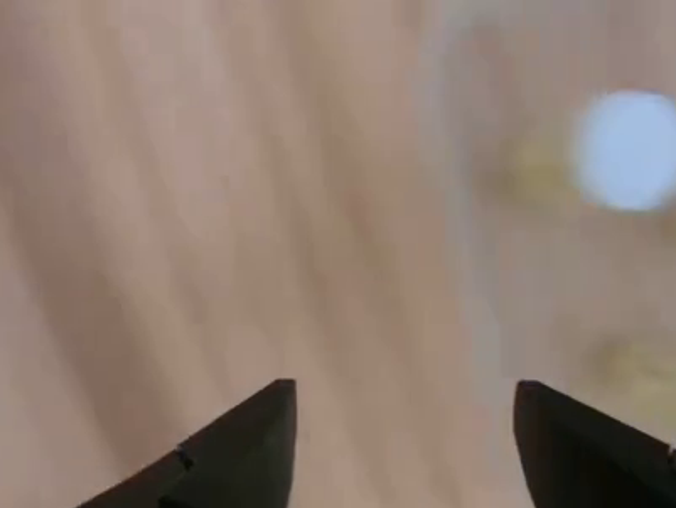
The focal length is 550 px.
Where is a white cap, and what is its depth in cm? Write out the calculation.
Pixel: (636, 154)
Edge pixels: (636, 91), (636, 210)
Span in pixels = 210 - 91 = 119 px
True span ≈ 2.6 cm
Distance from the camera = focal length * true span / span in pixels = 550 * 2.6 / 119 = 12.0 cm
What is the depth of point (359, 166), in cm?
18.5
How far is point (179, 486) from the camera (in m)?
0.06
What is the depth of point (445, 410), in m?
0.20
